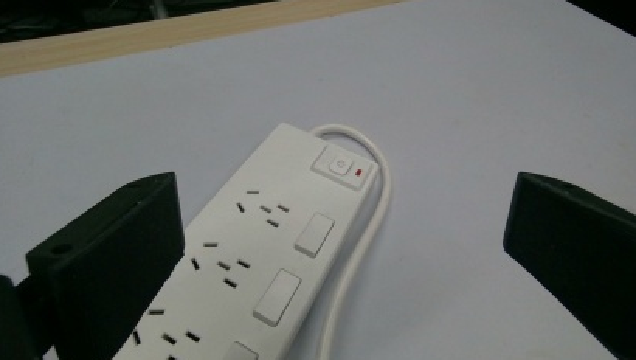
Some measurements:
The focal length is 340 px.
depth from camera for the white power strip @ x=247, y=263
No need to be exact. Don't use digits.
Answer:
Nineteen centimetres.
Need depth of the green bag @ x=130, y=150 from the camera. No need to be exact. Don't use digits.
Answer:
No green bag visible.
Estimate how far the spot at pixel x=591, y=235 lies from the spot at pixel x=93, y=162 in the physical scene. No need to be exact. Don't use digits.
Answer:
Twenty-nine centimetres.
